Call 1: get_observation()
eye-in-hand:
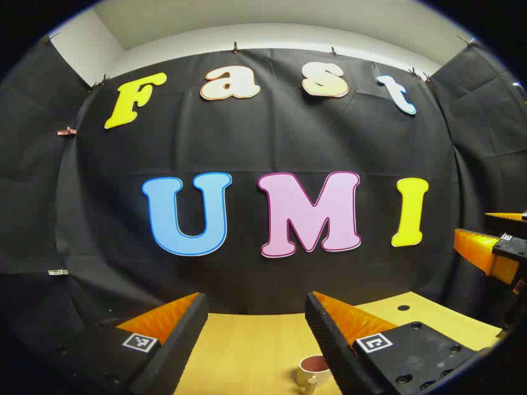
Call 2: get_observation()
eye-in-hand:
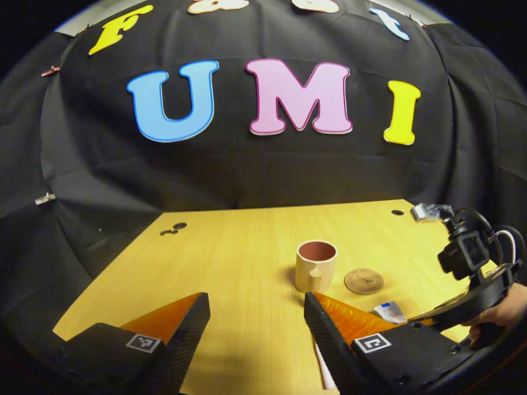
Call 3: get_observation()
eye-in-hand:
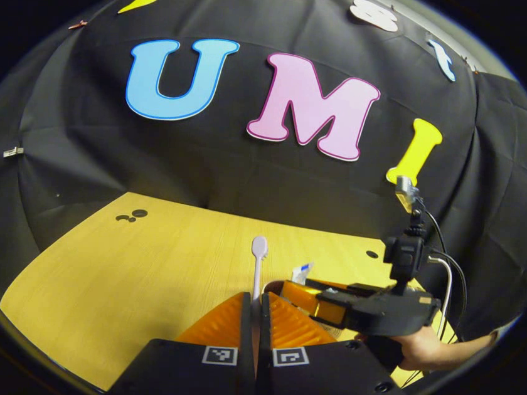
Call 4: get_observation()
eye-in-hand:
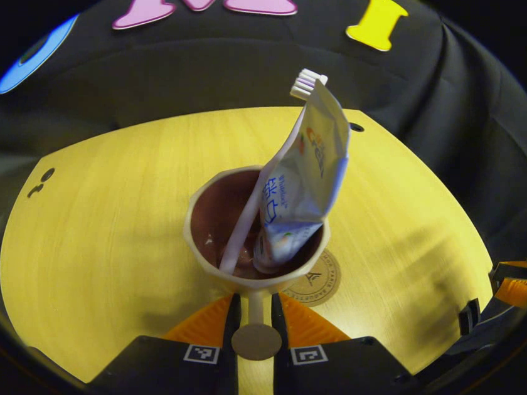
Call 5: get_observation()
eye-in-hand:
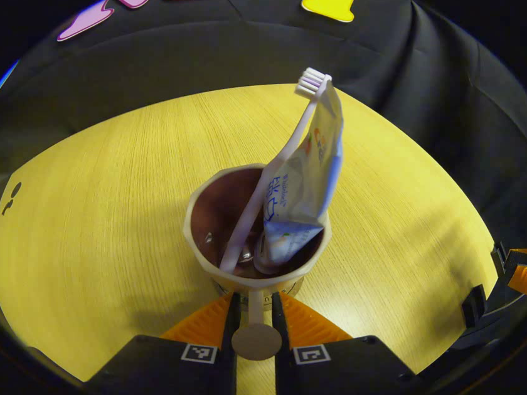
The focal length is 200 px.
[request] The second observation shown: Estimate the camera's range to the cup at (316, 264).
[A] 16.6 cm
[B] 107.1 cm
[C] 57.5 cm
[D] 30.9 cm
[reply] D
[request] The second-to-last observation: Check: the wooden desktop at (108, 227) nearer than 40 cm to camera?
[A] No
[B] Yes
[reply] B
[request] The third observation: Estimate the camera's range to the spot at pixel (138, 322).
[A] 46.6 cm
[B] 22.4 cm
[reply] B
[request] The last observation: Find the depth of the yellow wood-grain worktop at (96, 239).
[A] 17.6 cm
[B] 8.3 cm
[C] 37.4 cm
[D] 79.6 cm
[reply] A
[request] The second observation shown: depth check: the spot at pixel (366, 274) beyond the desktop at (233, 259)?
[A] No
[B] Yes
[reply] A
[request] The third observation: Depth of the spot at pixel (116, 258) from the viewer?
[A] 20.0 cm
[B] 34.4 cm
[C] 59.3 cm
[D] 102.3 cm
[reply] B
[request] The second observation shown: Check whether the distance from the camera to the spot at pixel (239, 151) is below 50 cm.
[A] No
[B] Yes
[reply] A
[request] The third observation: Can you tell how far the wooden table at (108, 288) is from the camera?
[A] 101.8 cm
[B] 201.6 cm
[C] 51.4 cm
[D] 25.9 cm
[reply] D
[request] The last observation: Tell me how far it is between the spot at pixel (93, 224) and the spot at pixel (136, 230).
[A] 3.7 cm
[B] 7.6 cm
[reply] B
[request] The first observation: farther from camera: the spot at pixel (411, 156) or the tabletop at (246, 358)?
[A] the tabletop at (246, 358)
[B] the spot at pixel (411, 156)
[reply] B
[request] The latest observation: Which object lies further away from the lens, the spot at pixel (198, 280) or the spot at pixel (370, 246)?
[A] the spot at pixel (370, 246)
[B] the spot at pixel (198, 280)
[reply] A
